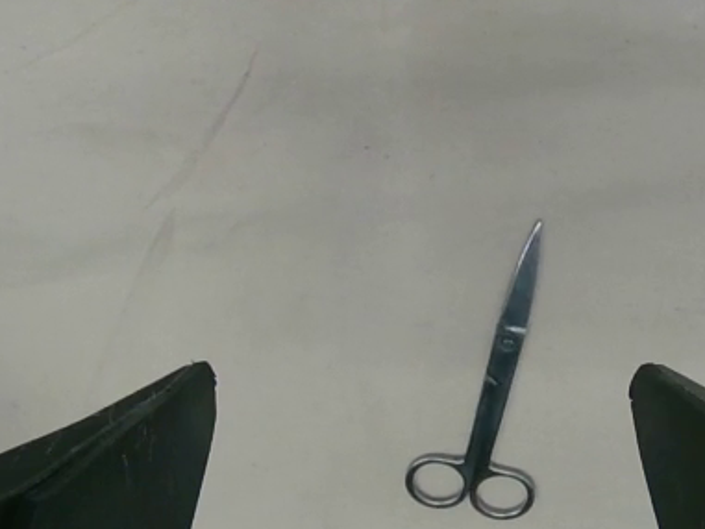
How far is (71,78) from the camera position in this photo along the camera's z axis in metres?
0.236

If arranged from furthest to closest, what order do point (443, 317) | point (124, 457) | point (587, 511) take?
point (587, 511) → point (443, 317) → point (124, 457)

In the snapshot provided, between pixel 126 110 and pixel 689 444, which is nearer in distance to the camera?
pixel 689 444

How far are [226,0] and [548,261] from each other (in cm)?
12.6

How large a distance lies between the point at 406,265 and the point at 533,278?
4.3 cm

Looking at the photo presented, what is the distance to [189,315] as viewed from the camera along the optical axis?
0.895 feet

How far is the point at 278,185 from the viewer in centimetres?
24.0

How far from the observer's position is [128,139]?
0.243 m

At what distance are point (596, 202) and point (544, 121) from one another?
0.031 meters

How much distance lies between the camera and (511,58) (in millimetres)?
206

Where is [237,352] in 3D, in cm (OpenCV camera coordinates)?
(-4.2, 3.3, 27.7)

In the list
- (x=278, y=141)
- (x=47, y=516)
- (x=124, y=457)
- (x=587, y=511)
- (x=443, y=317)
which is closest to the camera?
(x=47, y=516)

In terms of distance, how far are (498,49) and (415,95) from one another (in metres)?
0.028

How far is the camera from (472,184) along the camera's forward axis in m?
0.227

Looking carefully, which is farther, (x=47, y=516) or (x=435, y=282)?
(x=435, y=282)

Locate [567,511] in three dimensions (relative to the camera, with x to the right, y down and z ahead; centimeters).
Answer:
(8.8, 10.1, 28.7)

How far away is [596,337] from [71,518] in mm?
194

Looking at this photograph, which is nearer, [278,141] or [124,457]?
[124,457]

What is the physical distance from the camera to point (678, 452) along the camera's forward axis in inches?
4.58

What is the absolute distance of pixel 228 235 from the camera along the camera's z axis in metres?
0.253

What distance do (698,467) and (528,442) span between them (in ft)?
0.562

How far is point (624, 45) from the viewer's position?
19.8cm

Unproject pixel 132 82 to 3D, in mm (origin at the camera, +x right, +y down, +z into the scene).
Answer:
(-67, -56, 233)
